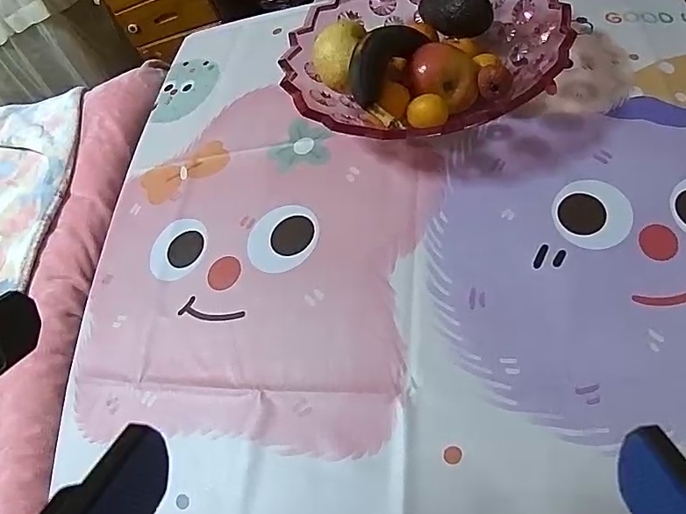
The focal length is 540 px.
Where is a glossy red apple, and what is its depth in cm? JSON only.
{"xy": [442, 70], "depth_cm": 44.1}
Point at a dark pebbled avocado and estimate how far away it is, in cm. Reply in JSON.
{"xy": [461, 10], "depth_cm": 47.5}
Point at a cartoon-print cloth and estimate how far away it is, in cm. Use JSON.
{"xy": [393, 359], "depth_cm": 39.0}
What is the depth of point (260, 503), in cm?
35.8
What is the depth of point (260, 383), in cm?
40.3
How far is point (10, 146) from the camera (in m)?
0.875
